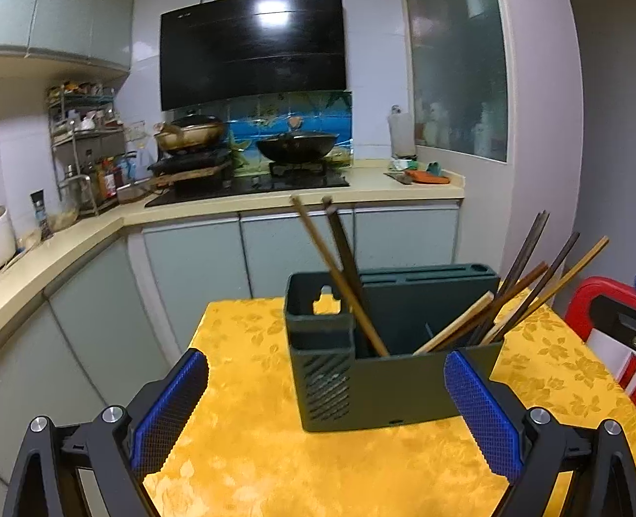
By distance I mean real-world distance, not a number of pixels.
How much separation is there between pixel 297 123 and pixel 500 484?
1.199 meters

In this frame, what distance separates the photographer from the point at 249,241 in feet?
3.168

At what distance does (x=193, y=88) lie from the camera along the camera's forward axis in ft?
3.623

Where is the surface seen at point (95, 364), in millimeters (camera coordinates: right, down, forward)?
(-649, 297, 660)

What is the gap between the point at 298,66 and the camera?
3.655ft

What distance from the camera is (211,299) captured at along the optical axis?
1042mm

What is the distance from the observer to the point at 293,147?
0.991 meters

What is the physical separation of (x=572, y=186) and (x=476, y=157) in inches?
13.35

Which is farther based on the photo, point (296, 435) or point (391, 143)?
point (391, 143)

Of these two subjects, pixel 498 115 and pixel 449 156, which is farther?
pixel 449 156

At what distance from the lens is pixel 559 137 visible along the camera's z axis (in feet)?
1.996

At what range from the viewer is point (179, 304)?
3.423ft

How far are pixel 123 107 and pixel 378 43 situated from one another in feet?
4.338

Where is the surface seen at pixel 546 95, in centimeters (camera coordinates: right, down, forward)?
(62.1, -45.7, 56.0)

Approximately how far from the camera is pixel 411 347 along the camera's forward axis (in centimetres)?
29.2

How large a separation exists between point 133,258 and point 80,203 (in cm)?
37.9

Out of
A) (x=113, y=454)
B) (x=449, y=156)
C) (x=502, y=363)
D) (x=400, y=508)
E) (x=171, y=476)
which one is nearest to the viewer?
(x=113, y=454)

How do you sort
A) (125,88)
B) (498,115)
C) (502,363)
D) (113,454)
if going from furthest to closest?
(125,88) → (498,115) → (502,363) → (113,454)

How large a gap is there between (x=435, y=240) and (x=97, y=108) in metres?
1.599

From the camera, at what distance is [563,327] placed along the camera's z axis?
398 mm

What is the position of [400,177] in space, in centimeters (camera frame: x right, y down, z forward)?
(30.1, -30.1, 105.9)

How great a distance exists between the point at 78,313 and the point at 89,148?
0.827 meters

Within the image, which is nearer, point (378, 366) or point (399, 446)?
point (378, 366)
